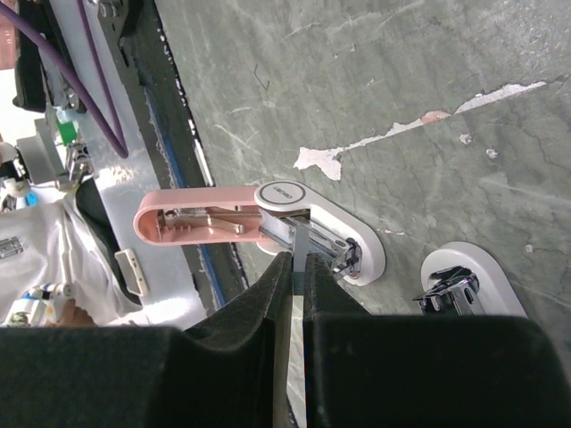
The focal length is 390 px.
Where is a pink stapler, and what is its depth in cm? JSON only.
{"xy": [244, 213], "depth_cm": 17.5}
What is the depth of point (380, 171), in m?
0.145
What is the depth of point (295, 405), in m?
0.059
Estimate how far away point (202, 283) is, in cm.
35.6
